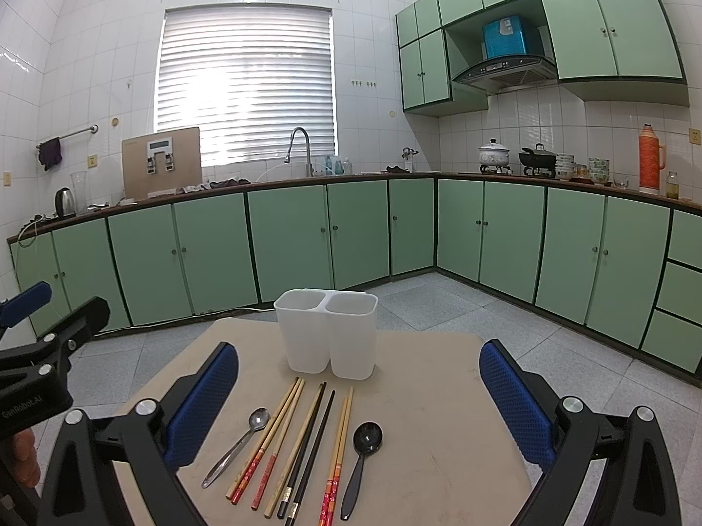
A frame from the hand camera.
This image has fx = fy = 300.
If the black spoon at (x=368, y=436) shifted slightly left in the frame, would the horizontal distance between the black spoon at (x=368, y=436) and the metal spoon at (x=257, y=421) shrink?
Yes.
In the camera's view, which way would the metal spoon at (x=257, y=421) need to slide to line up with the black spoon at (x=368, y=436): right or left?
Right.
